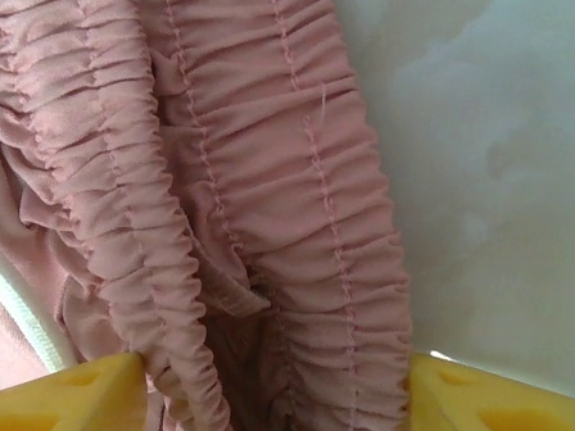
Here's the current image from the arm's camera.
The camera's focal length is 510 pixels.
Need depth of the surface at (152, 153) from the camera. No need to be exact. Tell me briefly.

About 8 centimetres.

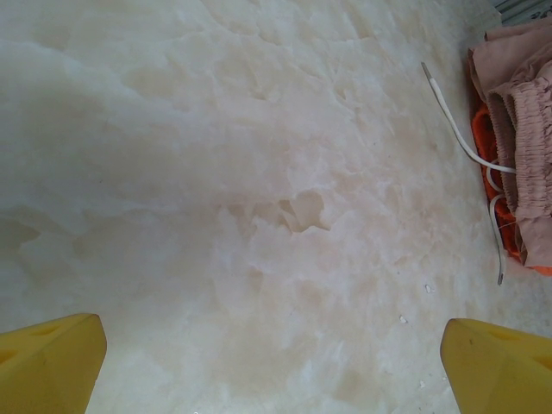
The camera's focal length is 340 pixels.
Need depth of the surface at (230, 51) from the camera. No need to be exact. Tell me briefly.

About 20 centimetres.

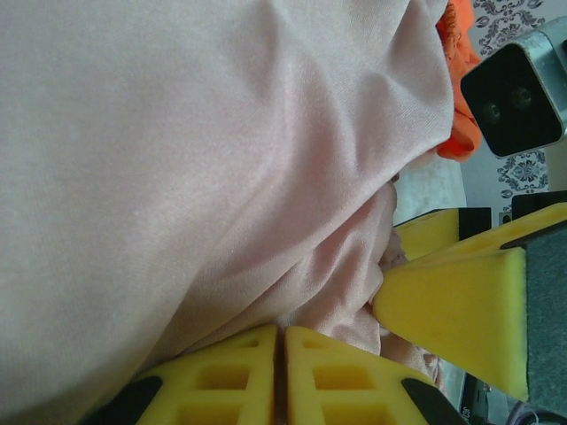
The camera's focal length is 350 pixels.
Need depth of the surface at (215, 320) from the camera. No need to be exact. Tell me briefly.

About 8 centimetres.

